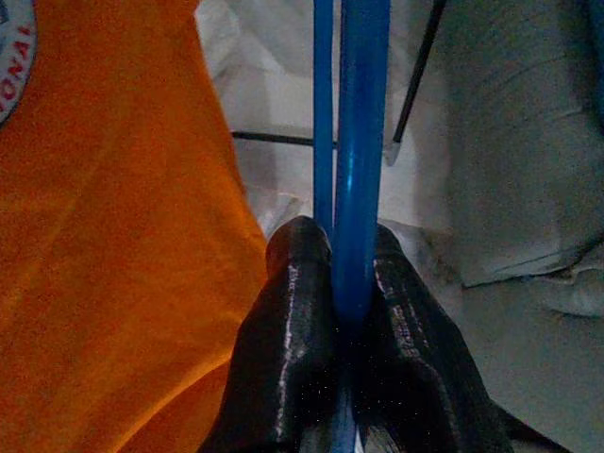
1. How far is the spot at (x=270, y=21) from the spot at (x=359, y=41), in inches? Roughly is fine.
Roughly 42 in in a straight line.
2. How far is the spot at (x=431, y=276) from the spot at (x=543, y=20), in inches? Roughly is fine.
Roughly 20 in in a straight line.
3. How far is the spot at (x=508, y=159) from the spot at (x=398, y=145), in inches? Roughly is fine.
Roughly 16 in in a straight line.
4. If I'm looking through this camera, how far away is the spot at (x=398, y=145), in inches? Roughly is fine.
Roughly 35 in.
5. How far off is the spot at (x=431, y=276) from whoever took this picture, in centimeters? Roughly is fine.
It's 81 cm away.
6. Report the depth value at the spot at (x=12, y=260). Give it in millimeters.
It's 182 mm away.
